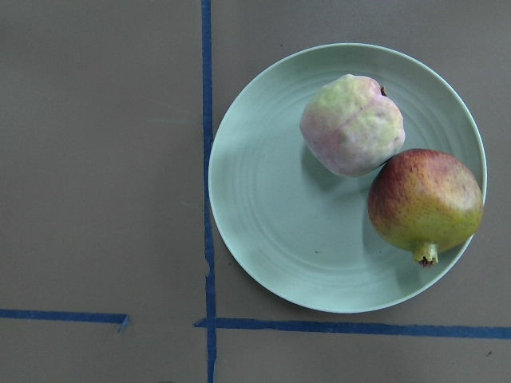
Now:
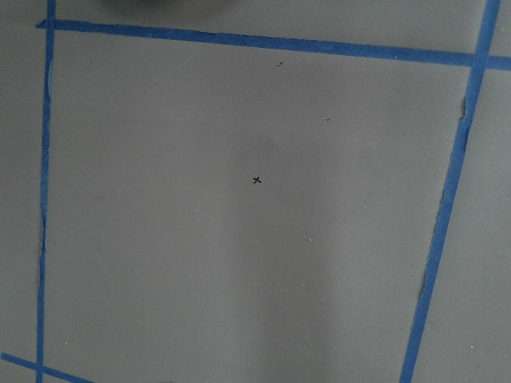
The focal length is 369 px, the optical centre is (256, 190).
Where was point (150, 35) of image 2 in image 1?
[330, 330]
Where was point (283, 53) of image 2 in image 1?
[488, 340]
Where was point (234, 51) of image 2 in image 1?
[430, 342]
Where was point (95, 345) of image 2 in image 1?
out of view
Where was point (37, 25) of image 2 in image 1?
[195, 325]
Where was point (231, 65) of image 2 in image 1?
[430, 357]
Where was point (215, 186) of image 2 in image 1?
out of view
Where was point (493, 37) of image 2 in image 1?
out of view
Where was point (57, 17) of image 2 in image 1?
[219, 316]
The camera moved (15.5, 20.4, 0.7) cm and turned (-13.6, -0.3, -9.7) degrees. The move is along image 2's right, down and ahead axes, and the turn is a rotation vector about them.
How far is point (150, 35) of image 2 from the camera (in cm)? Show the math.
Same point in image 1: (330, 330)
Lens distortion: small
Without the rotation = (330, 330) rotated by (13.6, 0.3, 9.7) degrees = (311, 247)
Parallax in y = 247 − 35 = 212 px
Pixels from centre = 247 − 190 = 57 px
Depth = (focal length × move down − pixels from centre × move ahead) / parallax = (369 × 20.4 − 57 × 0.7) / 212 = (7527.6 − 39.9) / 212 = 7487.7 / 212 = 35.3 cm
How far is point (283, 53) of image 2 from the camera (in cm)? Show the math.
Same point in image 1: (488, 340)
Lens distortion: small
Without the rotation = (488, 340) rotated by (13.6, 0.3, 9.7) degrees = (454, 279)
Parallax in y = 279 − 53 = 226 px
Pixels from centre = 279 − 190 = 89 px
Depth = (focal length × move down − pixels from centre × move ahead) / parallax = (369 × 20.4 − 89 × 0.7) / 226 = (7527.6 − 62.3) / 226 = 7465.3 / 226 = 33.0 cm
